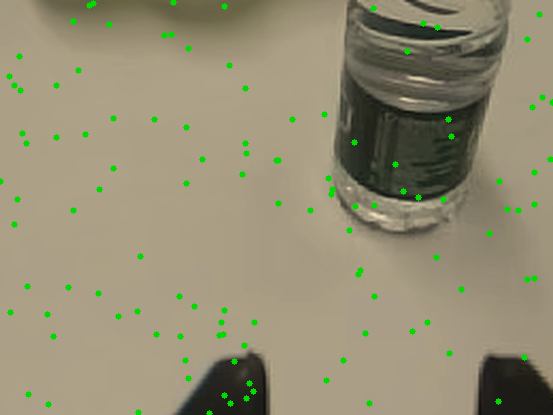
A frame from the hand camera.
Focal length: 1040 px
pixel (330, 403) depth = 38.4 cm.
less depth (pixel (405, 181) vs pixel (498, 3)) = Pixel (498, 3).
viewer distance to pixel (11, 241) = 42.5 cm.
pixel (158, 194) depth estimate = 44.1 cm.
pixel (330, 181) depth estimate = 44.7 cm.
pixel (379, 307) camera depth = 40.9 cm.
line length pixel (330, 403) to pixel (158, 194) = 11.8 cm.
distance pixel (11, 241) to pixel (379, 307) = 14.8 cm.
